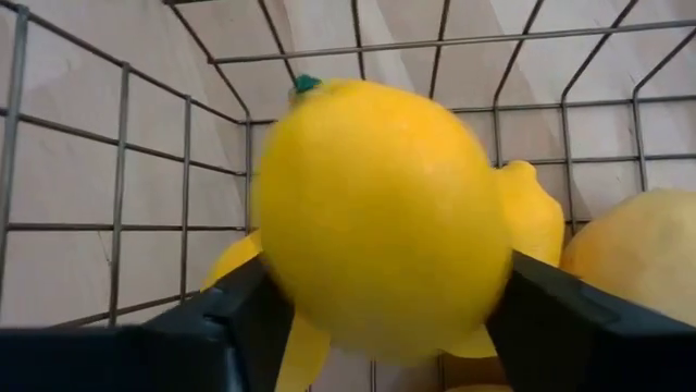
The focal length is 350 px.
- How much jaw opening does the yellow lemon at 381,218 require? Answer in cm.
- That'd be about 5.2 centimetres.
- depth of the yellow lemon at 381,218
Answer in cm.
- 7.0 centimetres from the camera.
